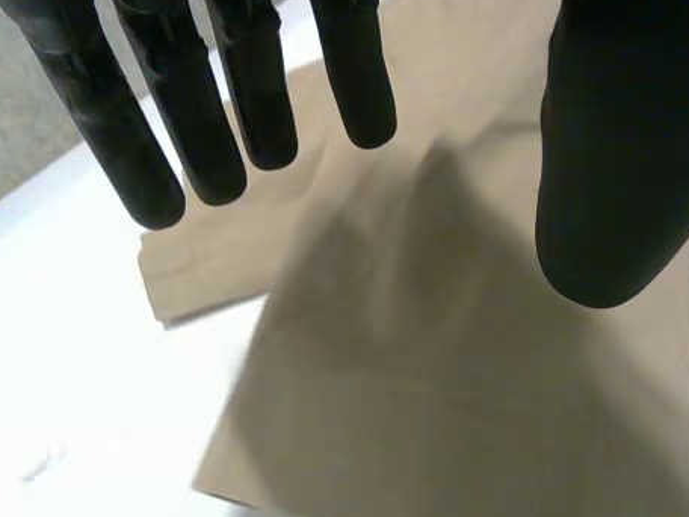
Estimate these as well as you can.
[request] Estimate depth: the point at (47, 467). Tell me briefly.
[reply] 270 millimeters, roughly.
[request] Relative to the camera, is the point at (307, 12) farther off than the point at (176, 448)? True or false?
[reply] True
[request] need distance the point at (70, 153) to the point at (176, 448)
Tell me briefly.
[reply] About 608 millimeters.
